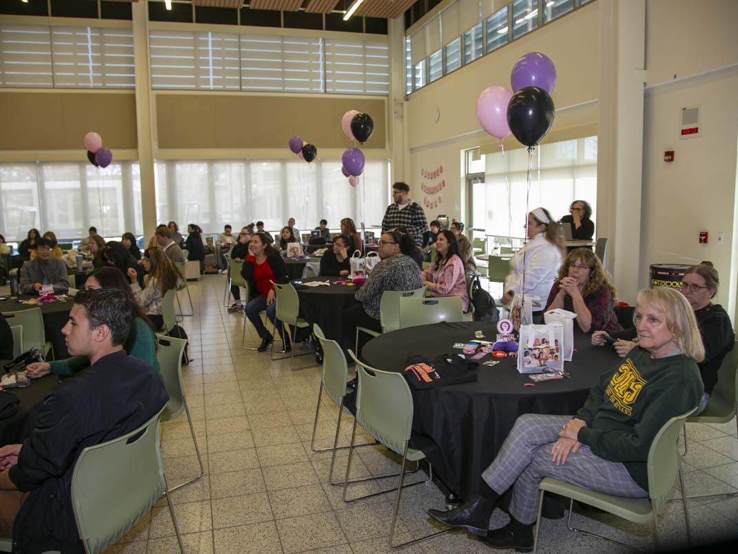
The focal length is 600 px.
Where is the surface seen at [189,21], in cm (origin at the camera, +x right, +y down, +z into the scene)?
(-431, -613, 1428)

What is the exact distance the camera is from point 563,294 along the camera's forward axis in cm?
374

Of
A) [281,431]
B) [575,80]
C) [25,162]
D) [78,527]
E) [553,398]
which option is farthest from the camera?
[25,162]

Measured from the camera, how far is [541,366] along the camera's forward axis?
292cm

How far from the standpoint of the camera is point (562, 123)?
30.6 ft

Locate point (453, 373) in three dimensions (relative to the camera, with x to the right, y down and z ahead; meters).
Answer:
(0.40, 0.46, 2.86)

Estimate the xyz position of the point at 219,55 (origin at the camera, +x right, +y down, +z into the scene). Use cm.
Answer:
(-365, -539, 1453)

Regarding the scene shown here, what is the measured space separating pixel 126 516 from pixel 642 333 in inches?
84.0

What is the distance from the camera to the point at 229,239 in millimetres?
14092

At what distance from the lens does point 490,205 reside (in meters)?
12.0

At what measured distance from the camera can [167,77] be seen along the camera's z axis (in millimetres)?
14291

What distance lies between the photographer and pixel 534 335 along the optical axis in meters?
2.91

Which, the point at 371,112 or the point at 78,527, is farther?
the point at 371,112

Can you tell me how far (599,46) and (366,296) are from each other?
5.30 meters

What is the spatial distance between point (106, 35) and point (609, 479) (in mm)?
15208

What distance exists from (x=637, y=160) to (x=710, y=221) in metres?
1.19

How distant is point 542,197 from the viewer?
1030 centimetres

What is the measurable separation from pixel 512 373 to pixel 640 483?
0.79 meters

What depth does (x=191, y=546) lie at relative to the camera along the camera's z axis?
9.26ft

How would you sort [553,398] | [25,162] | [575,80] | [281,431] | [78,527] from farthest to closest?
[25,162] > [575,80] > [281,431] > [553,398] > [78,527]

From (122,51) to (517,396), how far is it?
1452 cm

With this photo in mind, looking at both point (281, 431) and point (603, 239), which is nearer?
point (281, 431)

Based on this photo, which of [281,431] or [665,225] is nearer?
[281,431]
